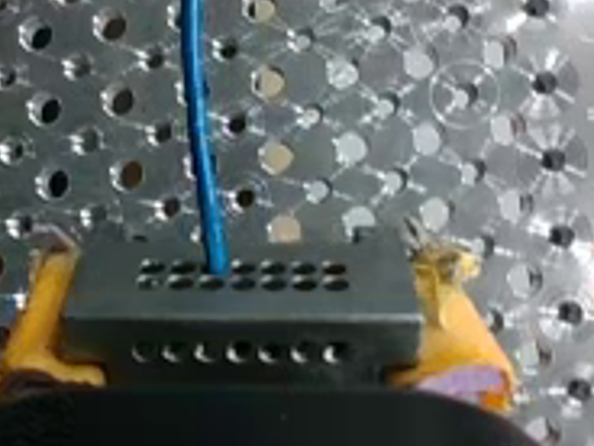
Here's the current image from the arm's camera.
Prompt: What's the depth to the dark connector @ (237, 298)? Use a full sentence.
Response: The dark connector @ (237, 298) sits 117 millimeters from the camera.

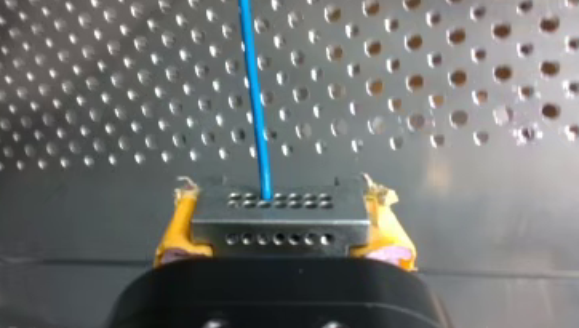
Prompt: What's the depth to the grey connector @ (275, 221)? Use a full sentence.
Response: The grey connector @ (275, 221) sits 115 millimeters from the camera.

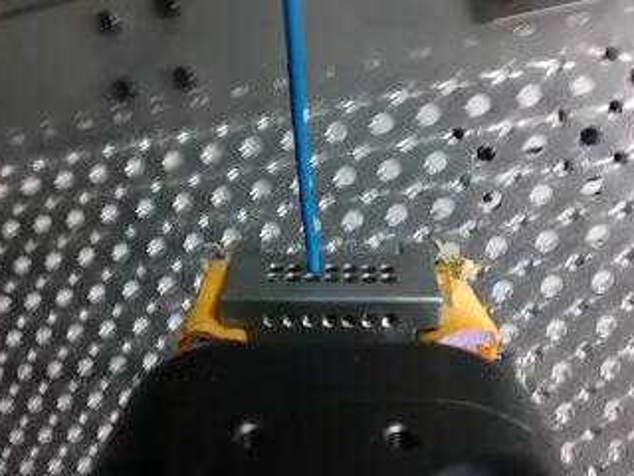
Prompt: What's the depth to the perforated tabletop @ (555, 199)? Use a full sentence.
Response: The perforated tabletop @ (555, 199) sits 244 millimeters from the camera.

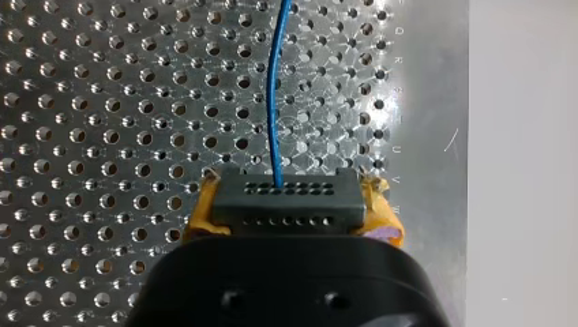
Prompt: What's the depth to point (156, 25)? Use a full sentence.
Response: Point (156, 25) sits 262 millimeters from the camera.

